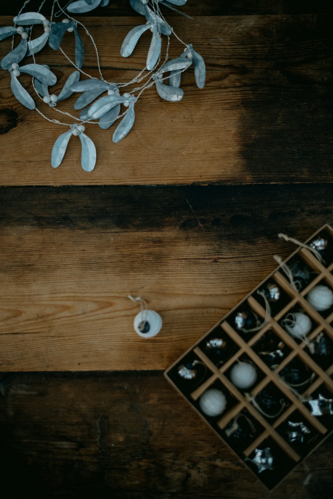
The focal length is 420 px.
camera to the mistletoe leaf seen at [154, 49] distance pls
44.5 cm
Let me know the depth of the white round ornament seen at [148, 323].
41.5 cm
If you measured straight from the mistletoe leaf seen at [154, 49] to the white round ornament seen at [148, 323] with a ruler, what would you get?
28.9 cm
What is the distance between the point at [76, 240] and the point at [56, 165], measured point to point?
8.5 cm
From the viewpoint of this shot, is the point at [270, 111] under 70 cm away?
yes
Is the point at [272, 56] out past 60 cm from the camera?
no
